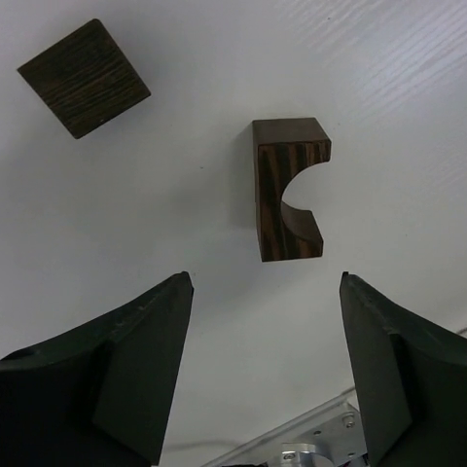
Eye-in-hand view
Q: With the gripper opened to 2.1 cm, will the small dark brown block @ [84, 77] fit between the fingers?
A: No
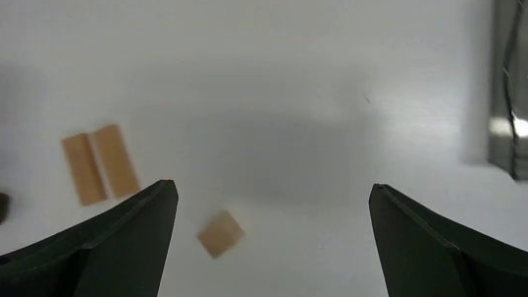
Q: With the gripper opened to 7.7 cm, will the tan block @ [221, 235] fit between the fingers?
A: Yes
